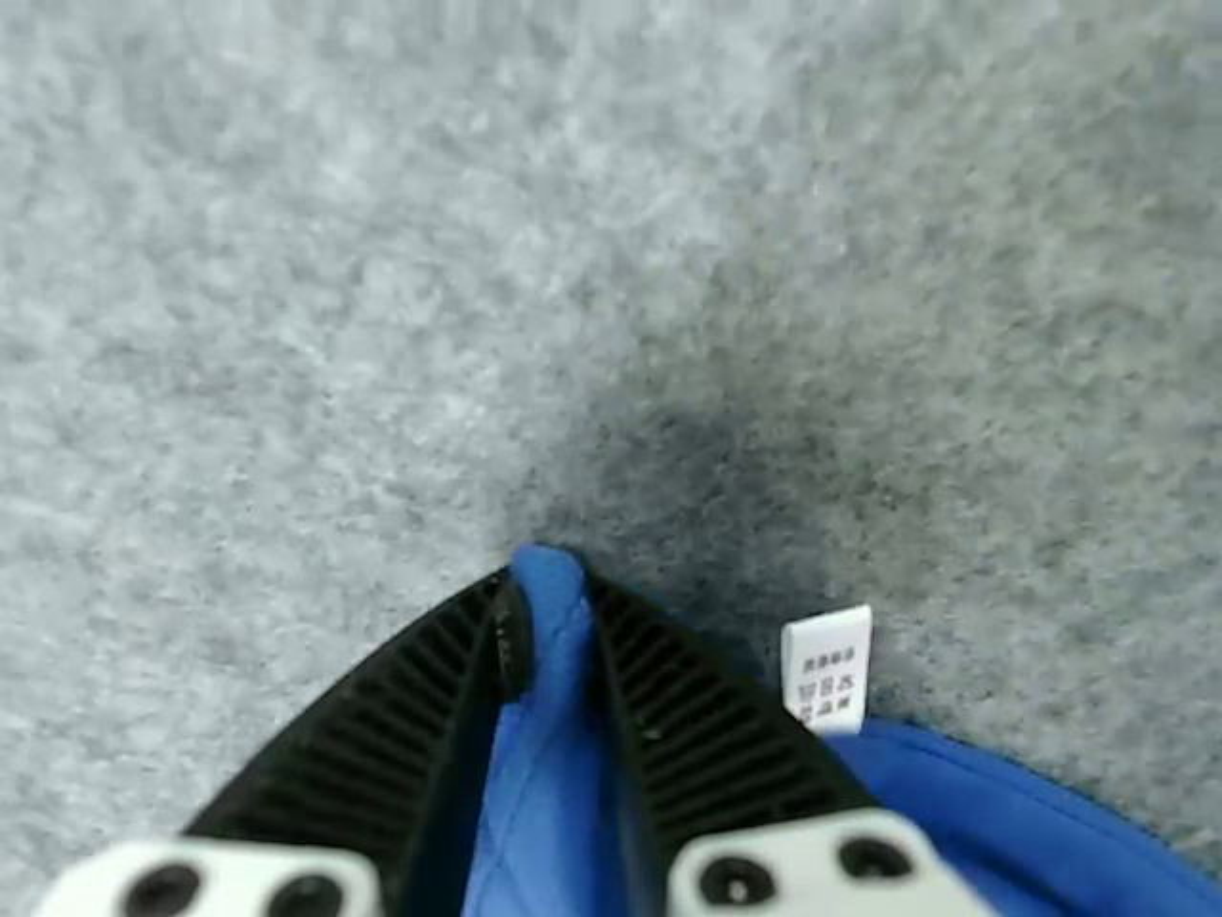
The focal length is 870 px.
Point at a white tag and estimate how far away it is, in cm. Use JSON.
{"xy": [825, 669], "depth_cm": 13.3}
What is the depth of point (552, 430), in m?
0.12
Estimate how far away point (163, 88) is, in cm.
10.1
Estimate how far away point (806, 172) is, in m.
0.10
